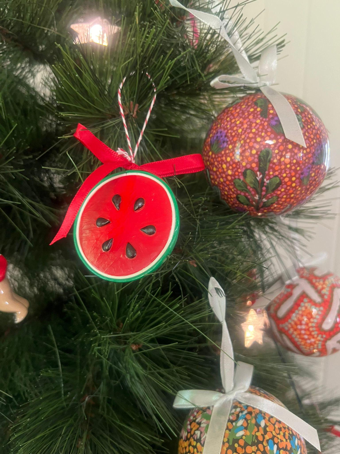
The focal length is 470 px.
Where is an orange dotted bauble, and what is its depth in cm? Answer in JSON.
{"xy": [265, 156], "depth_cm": 26.3}
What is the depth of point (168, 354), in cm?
31.3
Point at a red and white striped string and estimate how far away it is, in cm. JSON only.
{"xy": [122, 115], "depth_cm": 27.5}
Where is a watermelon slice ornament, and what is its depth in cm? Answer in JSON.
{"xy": [125, 209], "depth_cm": 27.6}
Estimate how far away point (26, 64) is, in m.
0.32
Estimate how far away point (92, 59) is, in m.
0.28
